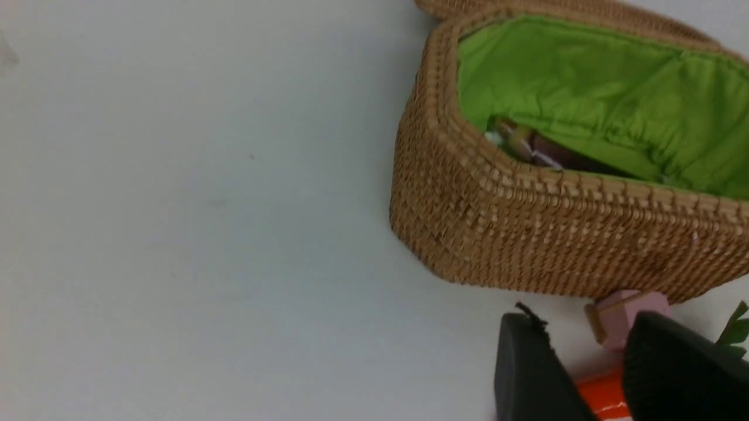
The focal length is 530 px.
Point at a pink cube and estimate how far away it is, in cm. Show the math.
Location: (617, 316)
Edges: (604, 330), (658, 292)
Size in pixels = √((658 − 604)² + (330 − 292)²) = 66 px
Physical size ≈ 4.7 cm
Depth = focal length × physical size / size in pixels = 530 × 4.7 / 66 = 37.7 cm
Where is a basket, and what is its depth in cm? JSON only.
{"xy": [511, 225], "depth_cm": 31.7}
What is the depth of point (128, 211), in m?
0.377
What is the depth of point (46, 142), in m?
0.395
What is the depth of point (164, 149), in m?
0.411
